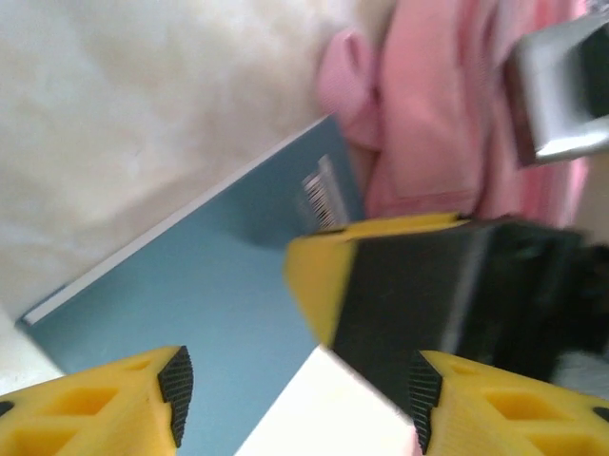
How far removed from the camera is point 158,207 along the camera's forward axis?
0.13 meters

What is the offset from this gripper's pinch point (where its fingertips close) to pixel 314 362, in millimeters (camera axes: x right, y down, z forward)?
(8, 36, 107)

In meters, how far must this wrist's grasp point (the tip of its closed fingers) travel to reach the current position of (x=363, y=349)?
0.02

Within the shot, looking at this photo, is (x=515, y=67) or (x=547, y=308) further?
(x=515, y=67)

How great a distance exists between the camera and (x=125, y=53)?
0.394 feet

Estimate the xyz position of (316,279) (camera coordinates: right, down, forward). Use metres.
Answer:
(0.006, 0.015, 0.119)

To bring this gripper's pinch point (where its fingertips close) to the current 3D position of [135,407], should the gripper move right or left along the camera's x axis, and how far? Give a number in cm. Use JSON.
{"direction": "left", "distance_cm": 2.9}

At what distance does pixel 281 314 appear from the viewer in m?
0.17

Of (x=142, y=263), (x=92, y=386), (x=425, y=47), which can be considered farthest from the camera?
(x=425, y=47)

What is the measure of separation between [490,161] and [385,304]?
4.87 inches

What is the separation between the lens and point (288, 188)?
164 millimetres

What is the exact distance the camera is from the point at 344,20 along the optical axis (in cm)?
19.9

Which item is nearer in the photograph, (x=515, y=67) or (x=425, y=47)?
(x=515, y=67)

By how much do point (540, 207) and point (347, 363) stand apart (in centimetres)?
15.3

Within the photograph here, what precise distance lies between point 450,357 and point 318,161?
0.11 meters

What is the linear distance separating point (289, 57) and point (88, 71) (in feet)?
0.30

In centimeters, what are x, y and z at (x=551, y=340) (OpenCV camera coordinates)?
(6.4, 2.8, 9.4)

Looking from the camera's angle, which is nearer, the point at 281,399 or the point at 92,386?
the point at 92,386

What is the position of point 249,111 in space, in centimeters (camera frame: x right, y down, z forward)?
(-2.0, -5.1, 15.8)

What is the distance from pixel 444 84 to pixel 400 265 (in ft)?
0.37

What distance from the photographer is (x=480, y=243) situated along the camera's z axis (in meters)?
0.10

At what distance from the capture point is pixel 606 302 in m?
0.09

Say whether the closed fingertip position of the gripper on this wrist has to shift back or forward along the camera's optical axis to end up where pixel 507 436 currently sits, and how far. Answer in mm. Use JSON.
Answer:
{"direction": "back", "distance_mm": 38}

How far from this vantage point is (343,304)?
11.1cm

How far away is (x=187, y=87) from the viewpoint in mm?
137

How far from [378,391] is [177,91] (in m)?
0.12

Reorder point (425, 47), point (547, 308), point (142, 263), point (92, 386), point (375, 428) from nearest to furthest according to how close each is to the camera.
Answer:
1. point (92, 386)
2. point (547, 308)
3. point (142, 263)
4. point (425, 47)
5. point (375, 428)
